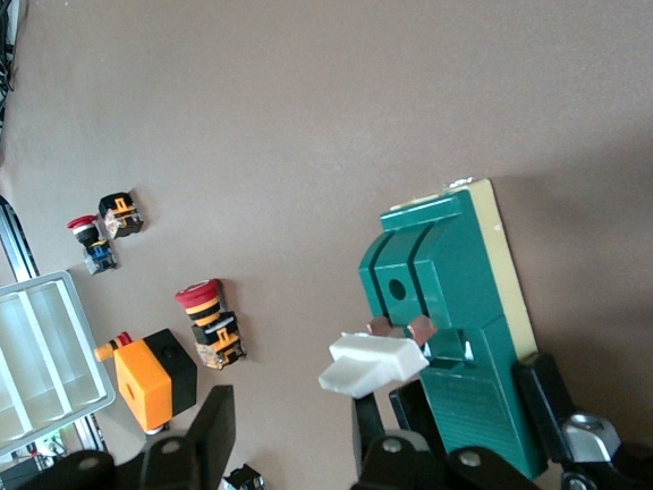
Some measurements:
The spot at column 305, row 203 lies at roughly 27.3 cm from the camera.
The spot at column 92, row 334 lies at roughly 86.6 cm from the camera.
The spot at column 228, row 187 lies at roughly 33.3 cm from the camera.
